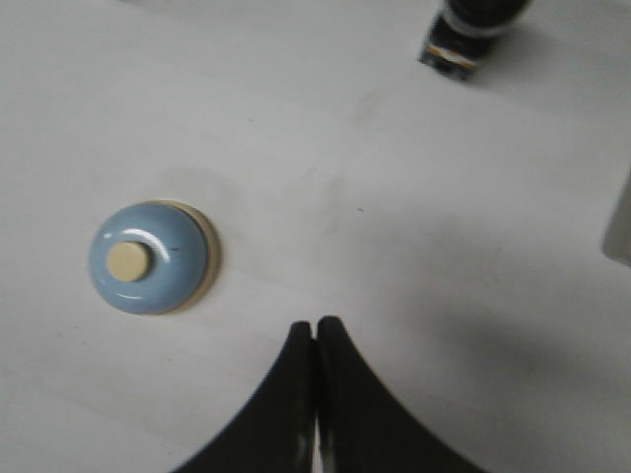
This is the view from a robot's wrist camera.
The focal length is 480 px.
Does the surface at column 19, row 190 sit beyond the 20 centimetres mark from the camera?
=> Yes.
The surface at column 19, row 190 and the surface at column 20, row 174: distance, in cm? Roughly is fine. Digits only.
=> 1
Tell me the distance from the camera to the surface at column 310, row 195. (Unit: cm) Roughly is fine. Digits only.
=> 27
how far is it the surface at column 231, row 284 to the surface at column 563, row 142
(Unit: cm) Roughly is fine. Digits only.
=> 19
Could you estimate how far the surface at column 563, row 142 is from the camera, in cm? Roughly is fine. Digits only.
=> 26
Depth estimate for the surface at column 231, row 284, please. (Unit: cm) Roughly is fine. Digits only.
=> 27
